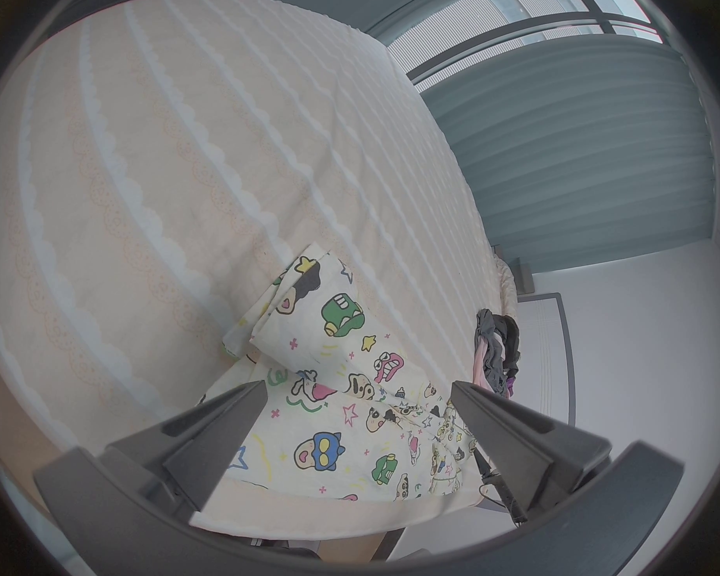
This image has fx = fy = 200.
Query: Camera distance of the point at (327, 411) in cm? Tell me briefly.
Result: Looks like 16.7 centimeters.
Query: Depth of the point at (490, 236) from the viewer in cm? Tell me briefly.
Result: About 146.1 centimeters.
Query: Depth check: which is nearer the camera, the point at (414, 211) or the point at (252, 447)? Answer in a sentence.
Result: It looks like the point at (252, 447) is nearer.
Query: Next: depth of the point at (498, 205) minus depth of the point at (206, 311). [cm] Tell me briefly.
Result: About 113.8 centimeters further away.
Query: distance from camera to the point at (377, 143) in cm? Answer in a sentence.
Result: The camera is 33.1 centimeters from the point at (377, 143).
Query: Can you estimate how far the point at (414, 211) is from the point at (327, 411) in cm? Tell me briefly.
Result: Best guess: 37.6 centimeters.
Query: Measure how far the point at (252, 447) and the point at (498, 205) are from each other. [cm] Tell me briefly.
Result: Looks like 174.8 centimeters.
